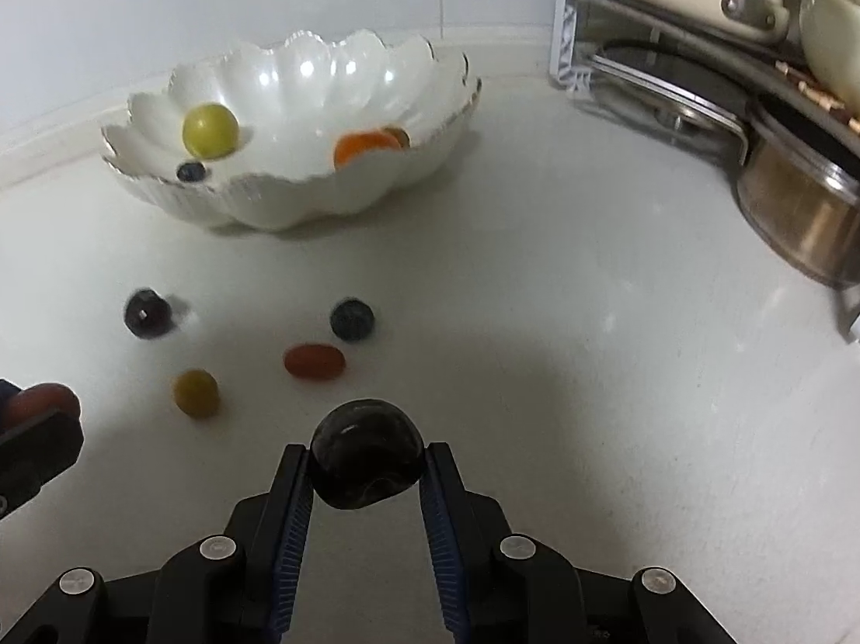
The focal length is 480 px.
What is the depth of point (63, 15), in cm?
33.0
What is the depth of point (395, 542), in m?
0.176
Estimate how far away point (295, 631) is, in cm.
15.4
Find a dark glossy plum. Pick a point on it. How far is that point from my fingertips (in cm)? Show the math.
Where the fingertips would meet: at (370, 459), depth ≈ 12.9 cm
Dark glossy plum: at (367, 463), depth ≈ 10.9 cm
Ahead = object depth − fingertip depth = 10.9 − 12.9 = -2.0 cm
Right of the fingertips ≈ -0.1 cm
Down from the fingertips ≈ -0.5 cm
Total distance = √(ahead² + right² + down²) = √((-2.0)² + (-0.1)² + (-0.5)²) = 2.1 cm
